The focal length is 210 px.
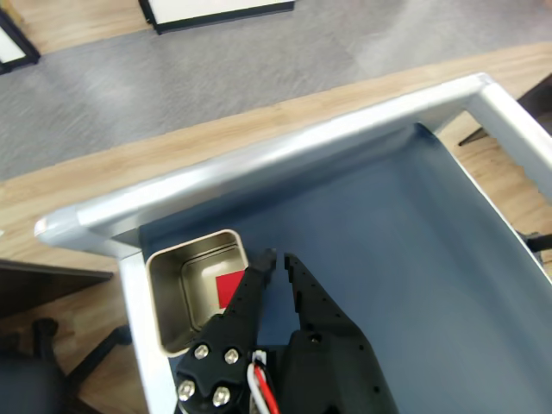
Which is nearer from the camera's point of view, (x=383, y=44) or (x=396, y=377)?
(x=396, y=377)

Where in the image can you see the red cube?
(227,287)

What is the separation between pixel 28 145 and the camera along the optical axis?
1.25 metres

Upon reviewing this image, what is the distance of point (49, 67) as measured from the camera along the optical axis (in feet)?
4.89

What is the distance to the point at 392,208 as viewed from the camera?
0.29 meters

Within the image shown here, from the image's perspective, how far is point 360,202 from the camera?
293 mm

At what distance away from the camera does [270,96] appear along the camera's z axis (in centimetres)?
147.0

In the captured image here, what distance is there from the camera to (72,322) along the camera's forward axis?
37.60 inches

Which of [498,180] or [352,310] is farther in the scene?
[498,180]

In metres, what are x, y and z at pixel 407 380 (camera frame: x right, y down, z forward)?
(0.143, 0.181, 0.218)

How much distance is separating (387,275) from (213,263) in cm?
20.9

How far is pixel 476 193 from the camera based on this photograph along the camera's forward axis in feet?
0.97

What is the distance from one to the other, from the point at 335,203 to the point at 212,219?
0.17 m

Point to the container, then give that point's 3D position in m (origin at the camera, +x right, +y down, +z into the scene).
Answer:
(186,289), at (-0.092, 0.091, 0.234)

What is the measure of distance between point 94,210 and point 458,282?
39.5cm

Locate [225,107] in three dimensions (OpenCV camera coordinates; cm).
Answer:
(-29.8, -66.4, 141.8)

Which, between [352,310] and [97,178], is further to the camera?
[97,178]

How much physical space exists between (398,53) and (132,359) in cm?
258.5

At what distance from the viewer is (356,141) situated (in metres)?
0.24
